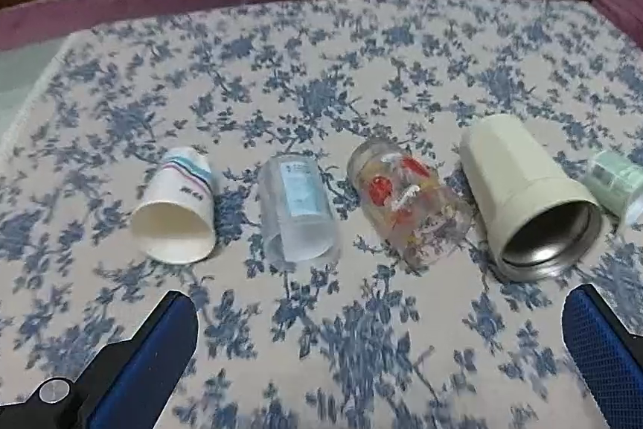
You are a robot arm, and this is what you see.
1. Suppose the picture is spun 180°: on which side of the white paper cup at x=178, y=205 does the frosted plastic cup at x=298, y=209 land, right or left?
left
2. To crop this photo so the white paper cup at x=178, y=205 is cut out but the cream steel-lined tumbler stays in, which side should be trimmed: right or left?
left
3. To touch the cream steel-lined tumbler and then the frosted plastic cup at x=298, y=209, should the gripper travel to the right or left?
left
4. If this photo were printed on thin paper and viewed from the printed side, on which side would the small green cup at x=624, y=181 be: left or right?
right
